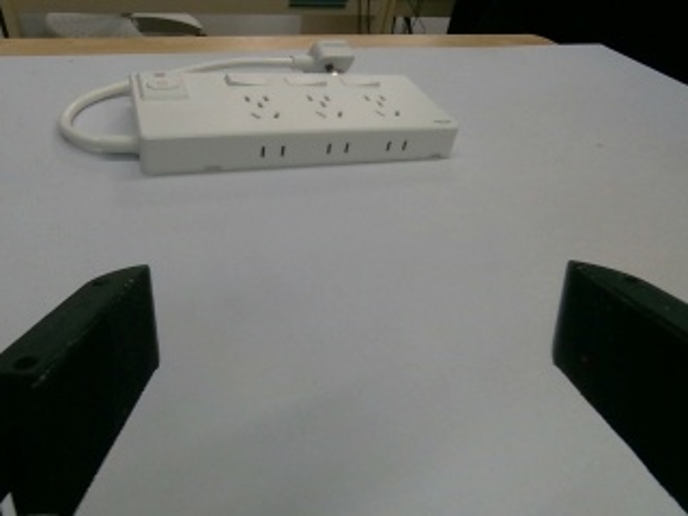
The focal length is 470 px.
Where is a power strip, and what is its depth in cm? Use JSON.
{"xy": [284, 119], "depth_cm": 29.5}
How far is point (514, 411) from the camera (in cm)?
19.3
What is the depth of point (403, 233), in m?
0.27
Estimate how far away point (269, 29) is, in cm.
227.3
